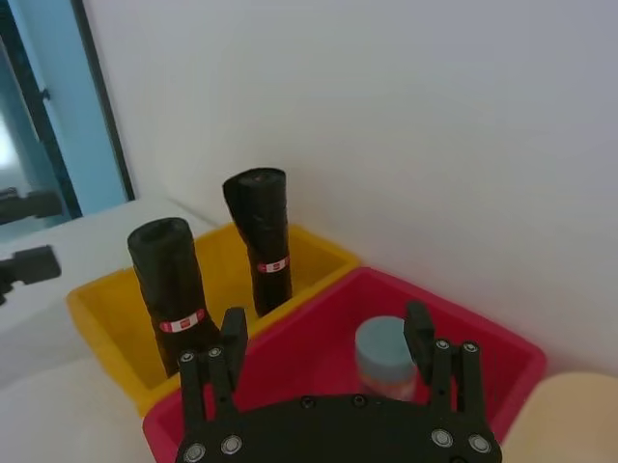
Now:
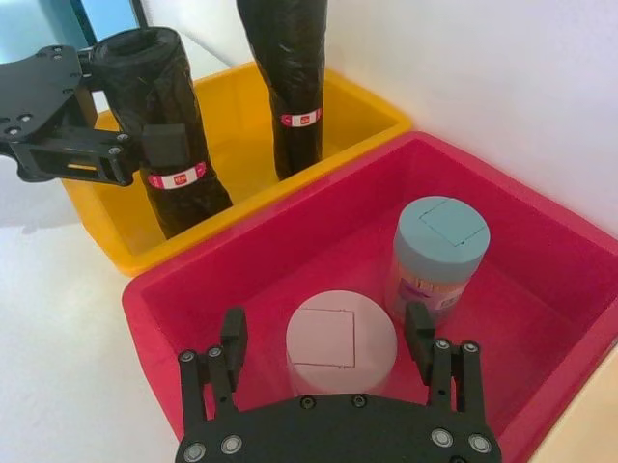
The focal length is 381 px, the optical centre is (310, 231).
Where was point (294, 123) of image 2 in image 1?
[268, 270]
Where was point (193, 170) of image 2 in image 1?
[195, 315]
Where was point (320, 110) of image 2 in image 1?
[287, 257]
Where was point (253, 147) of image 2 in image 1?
[234, 289]
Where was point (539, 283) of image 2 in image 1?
hidden
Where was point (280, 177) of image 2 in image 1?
[260, 314]
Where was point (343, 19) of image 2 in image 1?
[298, 190]
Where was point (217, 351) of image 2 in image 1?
on the gripper
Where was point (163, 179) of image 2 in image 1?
[172, 325]
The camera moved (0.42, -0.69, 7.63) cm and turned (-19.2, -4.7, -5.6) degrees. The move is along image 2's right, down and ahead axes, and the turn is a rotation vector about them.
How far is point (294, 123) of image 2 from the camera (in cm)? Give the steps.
Match in image 1: (268, 270)
Lens distortion: small
Without the rotation = (268, 270) rotated by (19.2, 4.7, 5.6) degrees = (302, 138)
Parallax in y = 138 − 123 = 15 px
Pixels from centre = 138 − 231 = -93 px
Depth = (focal length × move down − pixels from centre × move ahead) ÷ parallax = (381 × (-0.69) − (-93) × 7.63) ÷ 15 = (-262.89 − (-709.59)) ÷ 15 = 446.7 ÷ 15 = 29.8 cm
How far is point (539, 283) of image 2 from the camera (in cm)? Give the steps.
Match in image 1: hidden, so can't triangulate
Depth ≈ 25.3 cm
